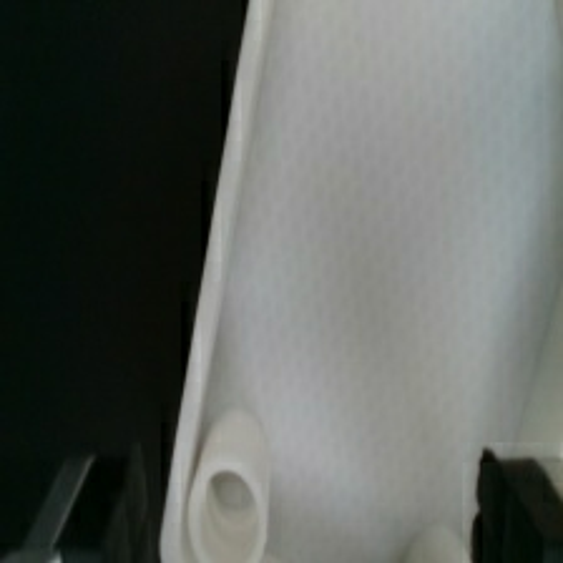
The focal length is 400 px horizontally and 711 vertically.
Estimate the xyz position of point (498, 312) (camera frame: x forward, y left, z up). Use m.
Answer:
(0.176, -0.094, -0.009)

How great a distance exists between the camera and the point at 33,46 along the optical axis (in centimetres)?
17.1

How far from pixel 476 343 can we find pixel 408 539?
62 millimetres

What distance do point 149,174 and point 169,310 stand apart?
0.117 feet

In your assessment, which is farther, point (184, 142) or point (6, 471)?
point (6, 471)

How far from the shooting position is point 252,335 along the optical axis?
0.181 m

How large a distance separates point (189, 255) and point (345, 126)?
0.076 m

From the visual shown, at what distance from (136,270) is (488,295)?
15.8 centimetres

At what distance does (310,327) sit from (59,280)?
0.116 metres

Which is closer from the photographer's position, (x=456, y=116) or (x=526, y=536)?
(x=526, y=536)

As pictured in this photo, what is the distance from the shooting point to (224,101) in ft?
0.563

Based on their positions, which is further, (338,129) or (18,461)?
(18,461)

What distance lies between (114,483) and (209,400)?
11.0cm

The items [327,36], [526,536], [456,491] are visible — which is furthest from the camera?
[456,491]

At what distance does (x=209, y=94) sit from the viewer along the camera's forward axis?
6.76 inches

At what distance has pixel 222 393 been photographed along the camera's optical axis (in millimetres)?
185

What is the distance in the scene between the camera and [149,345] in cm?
18.6

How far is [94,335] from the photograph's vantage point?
187 mm

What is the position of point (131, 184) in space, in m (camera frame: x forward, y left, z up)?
(0.177, 0.068, 0.023)

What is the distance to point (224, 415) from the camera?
0.182 meters

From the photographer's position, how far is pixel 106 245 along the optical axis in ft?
0.594

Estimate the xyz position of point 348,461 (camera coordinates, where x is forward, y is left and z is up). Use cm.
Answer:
(18.8, -3.0, -4.9)

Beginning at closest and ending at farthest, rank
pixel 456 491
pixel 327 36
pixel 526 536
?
pixel 526 536 → pixel 327 36 → pixel 456 491
